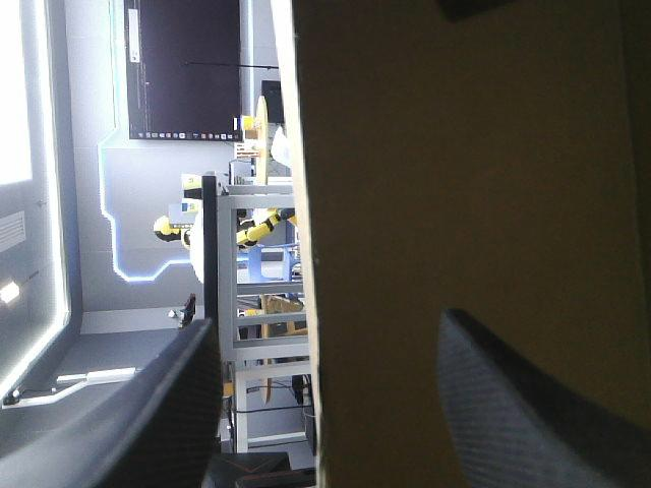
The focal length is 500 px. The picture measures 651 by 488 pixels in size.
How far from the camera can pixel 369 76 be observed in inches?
5.75

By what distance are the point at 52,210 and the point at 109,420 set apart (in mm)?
5140

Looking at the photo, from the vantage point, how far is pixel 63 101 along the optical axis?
4611 millimetres

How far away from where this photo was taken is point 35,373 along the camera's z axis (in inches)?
165.27

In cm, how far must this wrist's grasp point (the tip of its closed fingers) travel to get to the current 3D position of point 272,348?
179.9

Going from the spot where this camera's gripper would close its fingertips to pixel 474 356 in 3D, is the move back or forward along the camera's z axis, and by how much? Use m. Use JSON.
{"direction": "back", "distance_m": 0.026}

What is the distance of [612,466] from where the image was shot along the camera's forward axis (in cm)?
5.9

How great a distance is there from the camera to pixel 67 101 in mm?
4657

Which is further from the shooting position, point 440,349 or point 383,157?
point 383,157

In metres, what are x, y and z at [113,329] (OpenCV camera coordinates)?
(-2.060, 1.101, 5.017)

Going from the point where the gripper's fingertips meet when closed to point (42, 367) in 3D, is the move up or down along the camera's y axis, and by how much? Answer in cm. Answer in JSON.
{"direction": "down", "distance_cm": 122.6}

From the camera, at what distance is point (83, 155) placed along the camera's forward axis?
4782mm

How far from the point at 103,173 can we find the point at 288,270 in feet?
7.307

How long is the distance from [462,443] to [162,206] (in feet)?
16.923

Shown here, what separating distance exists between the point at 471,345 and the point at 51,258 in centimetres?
522.3

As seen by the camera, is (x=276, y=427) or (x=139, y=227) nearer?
(x=276, y=427)

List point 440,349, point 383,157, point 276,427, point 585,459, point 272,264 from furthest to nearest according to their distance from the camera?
point 272,264 → point 276,427 → point 383,157 → point 440,349 → point 585,459

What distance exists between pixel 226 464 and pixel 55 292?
349.0cm

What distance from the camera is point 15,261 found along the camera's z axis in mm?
4137

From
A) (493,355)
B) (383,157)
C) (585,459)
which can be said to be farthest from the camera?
(383,157)

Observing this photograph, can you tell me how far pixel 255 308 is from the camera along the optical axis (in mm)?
3328

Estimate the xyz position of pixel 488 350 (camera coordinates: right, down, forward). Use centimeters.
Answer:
(3.1, 2.5, 9.5)

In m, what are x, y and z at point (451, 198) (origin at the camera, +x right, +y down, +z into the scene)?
(0.039, -0.006, 0.152)

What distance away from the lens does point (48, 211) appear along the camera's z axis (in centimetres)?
459.8

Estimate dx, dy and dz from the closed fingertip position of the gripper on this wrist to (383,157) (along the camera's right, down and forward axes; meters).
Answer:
(0.017, -0.050, 0.027)

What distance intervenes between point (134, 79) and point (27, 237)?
168.9 centimetres

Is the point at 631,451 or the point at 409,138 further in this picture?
the point at 409,138
